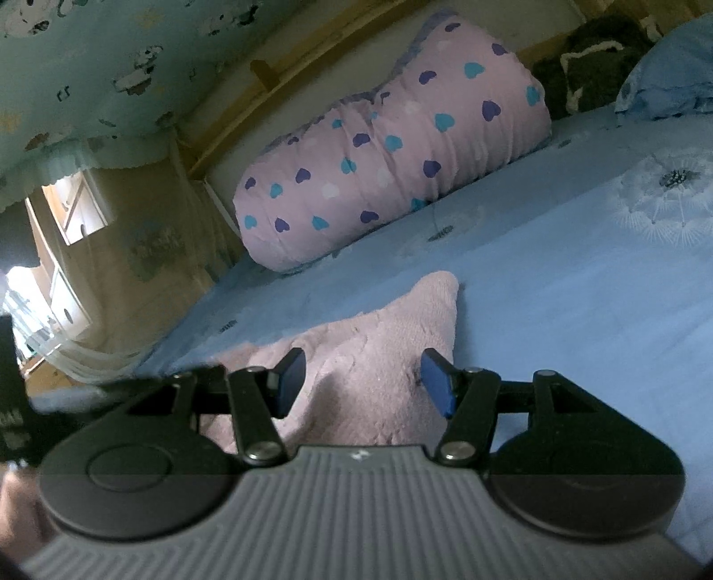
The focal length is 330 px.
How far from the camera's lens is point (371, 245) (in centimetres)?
70.0

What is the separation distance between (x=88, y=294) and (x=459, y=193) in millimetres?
1180

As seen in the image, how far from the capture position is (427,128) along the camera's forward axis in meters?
0.630

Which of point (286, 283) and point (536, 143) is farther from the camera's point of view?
point (286, 283)

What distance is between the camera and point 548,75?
0.796 metres

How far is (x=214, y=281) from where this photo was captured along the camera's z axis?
1412 mm

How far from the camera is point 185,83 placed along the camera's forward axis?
1004 millimetres

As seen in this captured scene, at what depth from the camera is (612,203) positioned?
0.246m

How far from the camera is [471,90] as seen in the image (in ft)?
1.879

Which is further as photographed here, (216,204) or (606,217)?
(216,204)

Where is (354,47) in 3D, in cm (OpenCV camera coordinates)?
(-2.6, -87.4, 106.5)

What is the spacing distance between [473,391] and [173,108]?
1531 millimetres

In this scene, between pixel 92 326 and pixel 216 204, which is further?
pixel 216 204

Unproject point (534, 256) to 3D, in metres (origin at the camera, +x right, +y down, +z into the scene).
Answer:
(0.154, -0.016, 0.266)

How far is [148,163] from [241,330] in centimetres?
107.3

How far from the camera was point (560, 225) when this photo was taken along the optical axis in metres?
0.279

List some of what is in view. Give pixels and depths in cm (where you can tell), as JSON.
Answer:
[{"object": "bed", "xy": [579, 289], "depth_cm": 19.3}, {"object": "pink garment", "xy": [388, 321]}]

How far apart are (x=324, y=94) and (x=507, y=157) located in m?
0.862
